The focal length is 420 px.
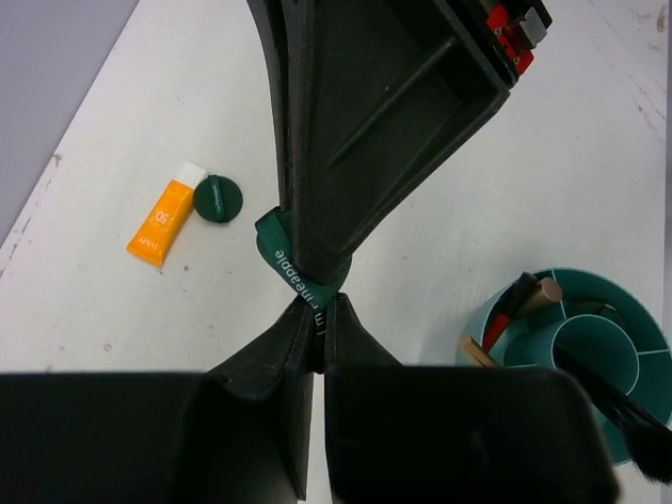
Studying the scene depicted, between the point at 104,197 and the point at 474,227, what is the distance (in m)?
0.414

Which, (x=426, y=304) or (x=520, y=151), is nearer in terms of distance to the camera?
(x=426, y=304)

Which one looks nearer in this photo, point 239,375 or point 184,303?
point 239,375

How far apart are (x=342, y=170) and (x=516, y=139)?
1.433 feet

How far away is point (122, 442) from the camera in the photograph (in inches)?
1.20

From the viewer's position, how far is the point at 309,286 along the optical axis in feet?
0.439

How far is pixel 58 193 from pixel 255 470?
518 millimetres

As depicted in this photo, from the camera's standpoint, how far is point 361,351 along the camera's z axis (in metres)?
0.091

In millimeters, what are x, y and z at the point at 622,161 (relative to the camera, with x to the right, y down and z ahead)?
(332, -105, 478)

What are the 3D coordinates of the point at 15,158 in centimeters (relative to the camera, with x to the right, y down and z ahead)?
(-34.3, -10.0, 44.3)

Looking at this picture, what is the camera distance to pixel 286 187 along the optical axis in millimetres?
134

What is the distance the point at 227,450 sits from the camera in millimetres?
50

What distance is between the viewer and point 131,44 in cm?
54.0

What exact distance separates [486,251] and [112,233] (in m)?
0.406

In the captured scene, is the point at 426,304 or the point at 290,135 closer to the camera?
the point at 290,135

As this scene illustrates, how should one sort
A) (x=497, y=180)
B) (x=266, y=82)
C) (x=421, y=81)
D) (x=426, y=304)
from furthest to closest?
(x=266, y=82)
(x=497, y=180)
(x=426, y=304)
(x=421, y=81)

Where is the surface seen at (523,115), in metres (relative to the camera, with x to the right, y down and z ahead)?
(0.225, -0.164, 0.499)

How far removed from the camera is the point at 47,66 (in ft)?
1.492

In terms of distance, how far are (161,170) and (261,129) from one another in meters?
0.125

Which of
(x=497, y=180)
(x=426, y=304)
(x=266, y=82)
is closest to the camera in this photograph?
(x=426, y=304)

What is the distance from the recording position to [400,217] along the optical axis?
45.7cm

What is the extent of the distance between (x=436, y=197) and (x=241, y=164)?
0.225 m

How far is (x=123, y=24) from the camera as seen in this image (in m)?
0.548
